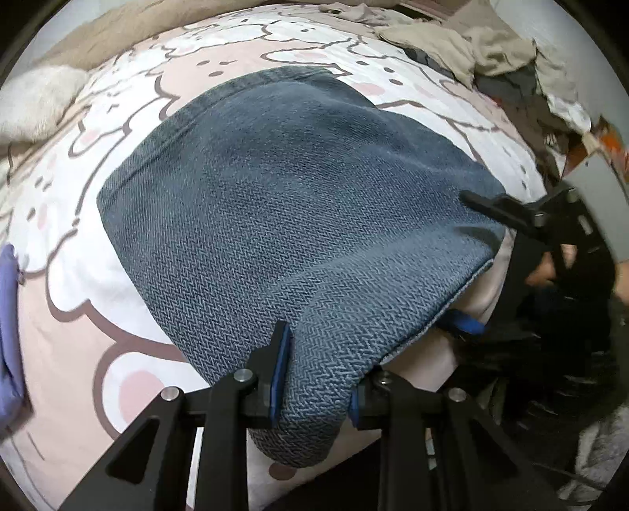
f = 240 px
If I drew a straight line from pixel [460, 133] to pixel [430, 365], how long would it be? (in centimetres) 37.9 cm
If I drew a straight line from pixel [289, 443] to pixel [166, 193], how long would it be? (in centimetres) 20.3 cm
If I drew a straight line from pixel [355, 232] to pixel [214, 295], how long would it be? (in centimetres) 9.9 cm
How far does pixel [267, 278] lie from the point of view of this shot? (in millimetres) 145 mm
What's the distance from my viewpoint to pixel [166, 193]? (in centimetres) 17.5 cm
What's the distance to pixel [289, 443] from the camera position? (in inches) 3.0 in
